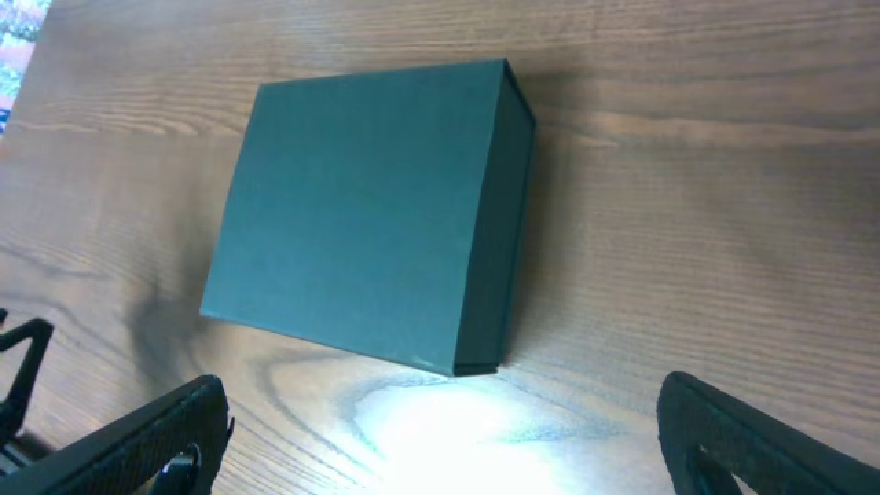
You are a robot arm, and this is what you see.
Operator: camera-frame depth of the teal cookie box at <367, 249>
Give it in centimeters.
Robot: Roughly 26.4 cm
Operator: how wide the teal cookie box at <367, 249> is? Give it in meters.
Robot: Roughly 0.213 m
